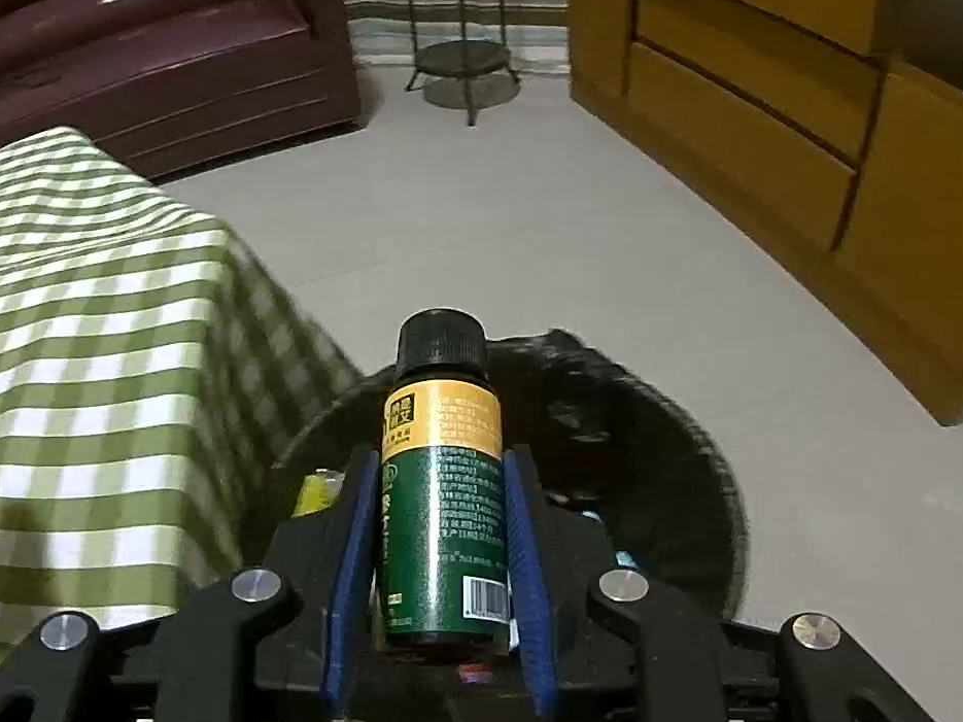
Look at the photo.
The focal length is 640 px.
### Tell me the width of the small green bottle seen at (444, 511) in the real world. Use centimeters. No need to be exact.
2

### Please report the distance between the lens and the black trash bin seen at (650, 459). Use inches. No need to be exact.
12

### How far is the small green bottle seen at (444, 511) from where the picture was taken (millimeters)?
100

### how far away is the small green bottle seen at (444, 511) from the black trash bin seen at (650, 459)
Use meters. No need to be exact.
0.23

